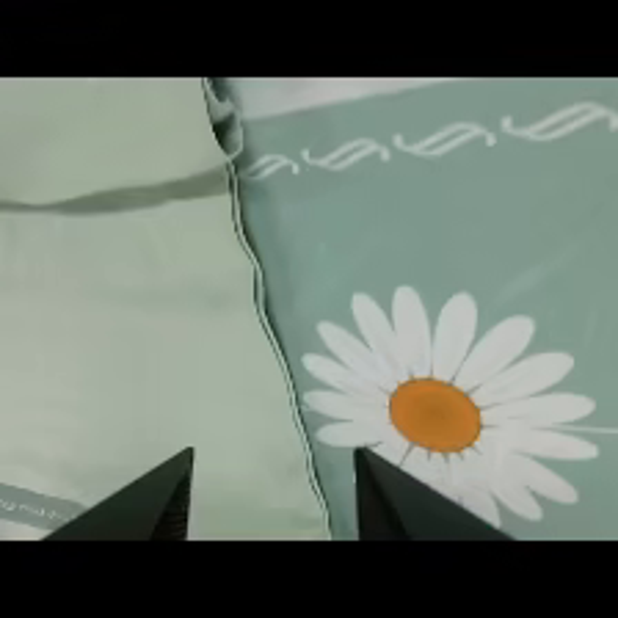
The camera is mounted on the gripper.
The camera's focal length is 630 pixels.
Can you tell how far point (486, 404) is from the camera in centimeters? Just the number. 25.4
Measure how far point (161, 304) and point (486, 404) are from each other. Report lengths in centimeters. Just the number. 15.9
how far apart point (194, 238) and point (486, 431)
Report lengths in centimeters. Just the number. 15.0
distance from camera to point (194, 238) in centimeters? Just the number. 28.3
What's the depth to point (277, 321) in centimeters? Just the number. 28.5
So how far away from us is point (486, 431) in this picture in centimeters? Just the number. 26.0
